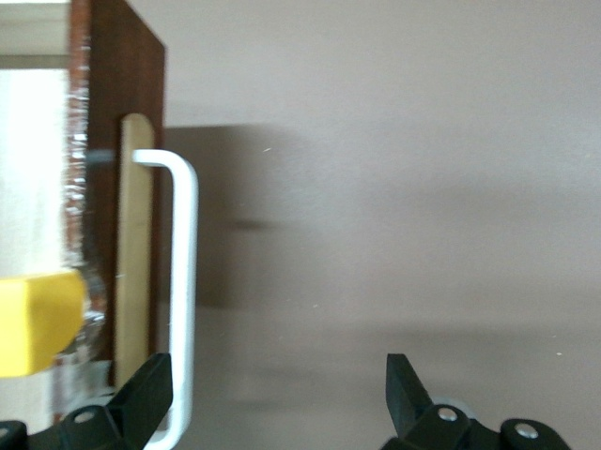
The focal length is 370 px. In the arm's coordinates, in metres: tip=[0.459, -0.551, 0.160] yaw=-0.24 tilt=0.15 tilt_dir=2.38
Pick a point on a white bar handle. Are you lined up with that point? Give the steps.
White bar handle: at (155, 158)
Where the gripper would land: (316, 293)
Error right in the image ≈ -0.073 m
Error up in the image ≈ 0.101 m
Image right, in the arm's axes = (cos(yaw), sin(yaw)) = (cos(-0.24), sin(-0.24)) = (0.971, -0.238)
Image up, in the arm's axes = (-sin(yaw), cos(yaw)) = (0.238, 0.971)
Move = error right × image right + error up × image up = -0.073 × (0.971, -0.238) + 0.101 × (0.238, 0.971) = (-0.047, 0.115) m
Goal = tip + move = (0.459, -0.551) + (-0.047, 0.115) = (0.412, -0.436) m
Distance to move = √((-0.047)² + 0.115²) = 0.124 m
Lined up (within 0.02 m)? 0.124 ≥ 0.02, so no
